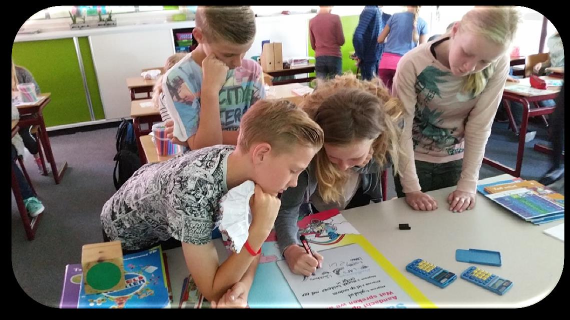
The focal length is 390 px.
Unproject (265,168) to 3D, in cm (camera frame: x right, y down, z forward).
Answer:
(-3, 2, 71)

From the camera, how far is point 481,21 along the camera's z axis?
0.79 meters

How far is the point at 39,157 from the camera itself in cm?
109

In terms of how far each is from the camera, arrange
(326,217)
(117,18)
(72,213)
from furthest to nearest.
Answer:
(72,213) → (326,217) → (117,18)

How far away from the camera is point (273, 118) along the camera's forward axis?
73cm

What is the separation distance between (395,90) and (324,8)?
635 millimetres

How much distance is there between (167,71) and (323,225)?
553mm

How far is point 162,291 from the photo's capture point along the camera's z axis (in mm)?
738

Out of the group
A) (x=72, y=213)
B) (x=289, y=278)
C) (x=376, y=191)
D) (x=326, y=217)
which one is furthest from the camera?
(x=72, y=213)

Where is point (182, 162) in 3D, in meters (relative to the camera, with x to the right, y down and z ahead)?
(-0.20, 0.00, 0.76)

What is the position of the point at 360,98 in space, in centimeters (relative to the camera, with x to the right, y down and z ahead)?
(19, -15, 96)

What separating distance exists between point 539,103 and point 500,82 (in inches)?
76.8

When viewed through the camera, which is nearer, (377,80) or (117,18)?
(117,18)

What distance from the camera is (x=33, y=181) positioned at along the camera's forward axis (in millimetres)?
1753

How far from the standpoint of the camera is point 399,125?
112 centimetres

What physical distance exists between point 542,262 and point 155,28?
0.90 m

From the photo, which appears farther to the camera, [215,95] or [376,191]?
[376,191]

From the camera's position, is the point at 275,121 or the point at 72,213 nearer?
the point at 275,121

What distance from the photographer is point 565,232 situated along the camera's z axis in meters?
0.90

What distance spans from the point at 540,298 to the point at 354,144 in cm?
48

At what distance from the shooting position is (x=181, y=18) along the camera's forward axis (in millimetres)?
629

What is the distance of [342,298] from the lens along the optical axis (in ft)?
2.45

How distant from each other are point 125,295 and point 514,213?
0.96m
